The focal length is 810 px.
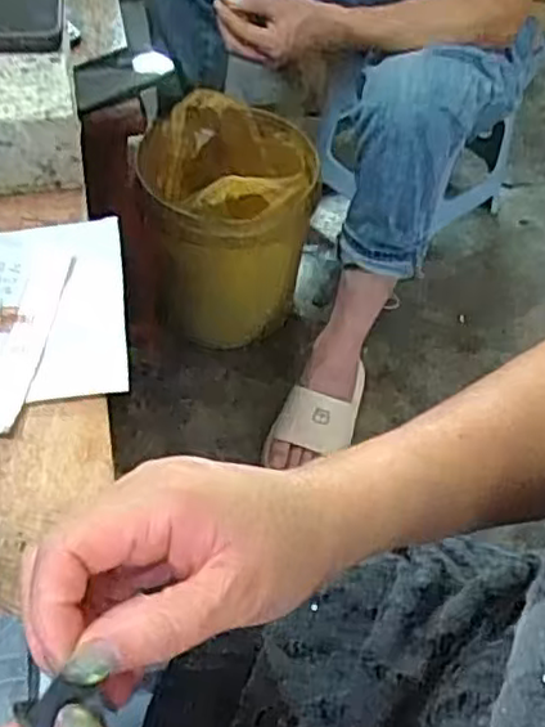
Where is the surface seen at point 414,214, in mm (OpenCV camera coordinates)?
(182, -189, 1066)

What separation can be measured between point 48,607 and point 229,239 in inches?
37.10

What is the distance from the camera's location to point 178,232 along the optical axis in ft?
3.879

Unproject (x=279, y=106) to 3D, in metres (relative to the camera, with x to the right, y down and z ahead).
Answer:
(0.015, -0.548, 1.803)

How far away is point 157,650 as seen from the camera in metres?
0.257

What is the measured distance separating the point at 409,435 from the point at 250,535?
10.0 centimetres

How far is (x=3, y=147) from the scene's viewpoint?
0.487 metres

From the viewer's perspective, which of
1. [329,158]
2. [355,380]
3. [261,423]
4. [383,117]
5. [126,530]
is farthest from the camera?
[329,158]

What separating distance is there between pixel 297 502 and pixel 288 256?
0.920 meters

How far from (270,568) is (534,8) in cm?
115.2

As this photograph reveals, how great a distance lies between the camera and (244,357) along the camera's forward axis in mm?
1379

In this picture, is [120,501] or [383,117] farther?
[383,117]

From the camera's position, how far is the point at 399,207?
1.065 metres

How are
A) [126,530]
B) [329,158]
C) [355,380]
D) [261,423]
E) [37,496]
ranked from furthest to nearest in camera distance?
[329,158] > [261,423] > [355,380] > [37,496] > [126,530]

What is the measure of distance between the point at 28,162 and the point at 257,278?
2.431 ft

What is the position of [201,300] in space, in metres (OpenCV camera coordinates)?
(-0.111, -0.095, 1.277)

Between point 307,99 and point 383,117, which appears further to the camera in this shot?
point 307,99

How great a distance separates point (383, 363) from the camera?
53.81 inches

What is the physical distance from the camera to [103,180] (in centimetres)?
113.2

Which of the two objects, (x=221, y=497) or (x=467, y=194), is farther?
(x=467, y=194)

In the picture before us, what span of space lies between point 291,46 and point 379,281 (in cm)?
32.5

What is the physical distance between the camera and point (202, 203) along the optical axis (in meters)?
1.133

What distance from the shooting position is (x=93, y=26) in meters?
1.077
